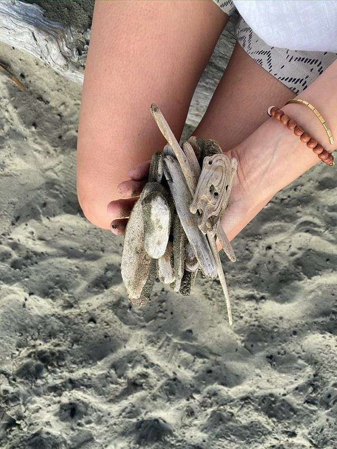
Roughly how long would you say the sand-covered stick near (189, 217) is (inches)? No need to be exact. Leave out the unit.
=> 4
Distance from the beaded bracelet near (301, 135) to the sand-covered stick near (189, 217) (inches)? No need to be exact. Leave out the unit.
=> 4
